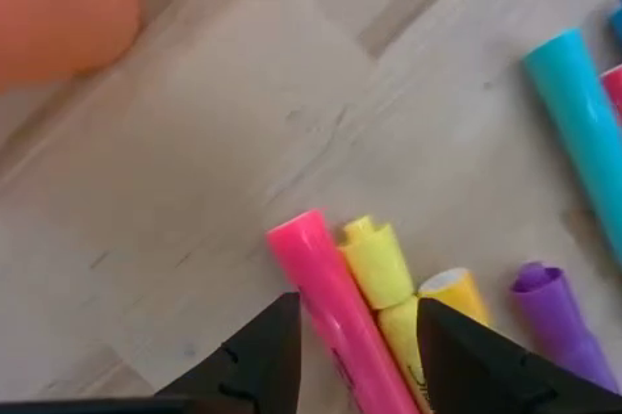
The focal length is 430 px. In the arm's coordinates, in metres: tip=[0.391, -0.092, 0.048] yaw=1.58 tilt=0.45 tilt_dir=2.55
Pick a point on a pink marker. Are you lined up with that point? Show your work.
Pink marker: at (349, 334)
Spot straight below the gripper: (343, 305)
Gap right in the image ≈ 0.002 m
Gap up in the image ≈ -0.009 m
Image right, in the arm's axes = (cos(yaw), sin(yaw)) = (cos(1.58), sin(1.58)) = (-0.009, 1.000)
Image up, in the arm's axes = (-sin(yaw), cos(yaw)) = (-1.000, -0.009)
Move = gap right · image right + gap up · image up = 0.002 · (-0.009, 1.000) + (-0.009) · (-1.000, -0.009) = (0.009, 0.002) m
Goal = tip + move = (0.391, -0.092) + (0.009, 0.002) = (0.400, -0.090) m
Distance to move = √(0.009² + 0.002²) = 0.009 m
Lined up (within 0.02 m)? 0.009 < 0.02, so yes
